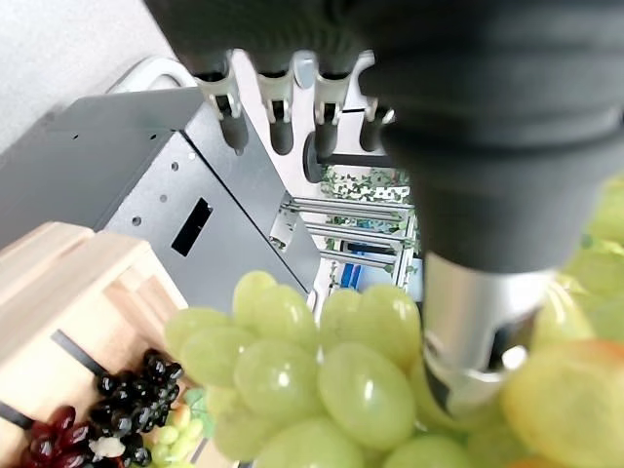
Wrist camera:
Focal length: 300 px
Q: I want to know how far pixel (25, 253) is from the camera. Answer in mm. Tell me briefly.
A: Close to 236mm.
Q: Figure out whether pixel (223, 371) or pixel (610, 45) is nearer the camera. Answer in a sentence.
A: Pixel (610, 45) is in front.
Q: Which one is closer up, pixel (39, 85) or pixel (453, 386)? Answer in a sentence.
A: Pixel (453, 386) sits closer.
Q: quick q: pixel (30, 97) under 300mm from the cam? (yes/no)
A: No
Q: Depth to pixel (359, 297), please. Answer in mm. Tell me briefly.
A: Roughly 113mm from the viewpoint.
